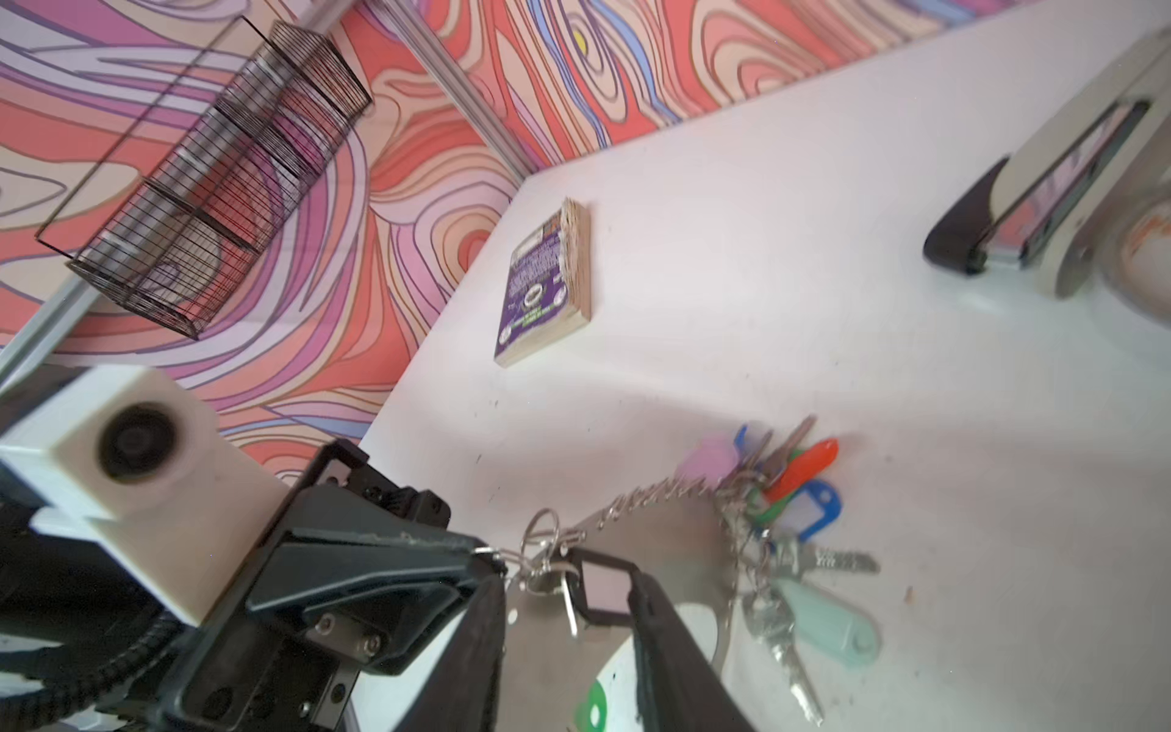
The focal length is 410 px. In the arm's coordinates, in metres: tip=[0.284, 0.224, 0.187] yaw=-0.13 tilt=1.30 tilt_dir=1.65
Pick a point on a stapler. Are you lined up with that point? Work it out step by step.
Stapler: at (1043, 207)
Going straight down, the gripper lands at: (782, 687)
Offset right in the picture: about 0.198 m
Offset up in the picture: about 0.165 m
Picture right, in the arm's axes = (cos(yaw), sin(yaw)) = (cos(-0.13), sin(-0.13)) = (0.992, -0.130)
Picture up, in the arm's axes = (-sin(yaw), cos(yaw)) = (0.130, 0.992)
Move = offset right * picture right + offset up * picture up = 0.198 * (0.992, -0.130) + 0.165 * (0.130, 0.992) = (0.218, 0.138) m
Goal = tip + move = (0.284, 0.224) + (0.218, 0.138) = (0.502, 0.362) m
Distance to move = sqrt(0.218^2 + 0.138^2) = 0.258 m
Lined up (within 0.02 m)? 0.258 >= 0.02, so no
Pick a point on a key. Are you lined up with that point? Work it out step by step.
Key: at (770, 618)
Going straight down, the gripper lands at: (782, 687)
Offset right in the picture: about 0.005 m (measured parallel to the ground, though from here the point appears left of the landing spot)
Offset up in the picture: about 0.027 m
Picture right, in the arm's axes = (cos(yaw), sin(yaw)) = (cos(-0.13), sin(-0.13)) = (0.992, -0.130)
Picture up, in the arm's axes = (-sin(yaw), cos(yaw)) = (0.130, 0.992)
Move = offset right * picture right + offset up * picture up = 0.005 * (0.992, -0.130) + 0.027 * (0.130, 0.992) = (0.008, 0.026) m
Goal = tip + move = (0.284, 0.224) + (0.008, 0.026) = (0.292, 0.250) m
Distance to move = sqrt(0.008^2 + 0.026^2) = 0.027 m
Lined up (within 0.02 m)? 0.027 >= 0.02, so no
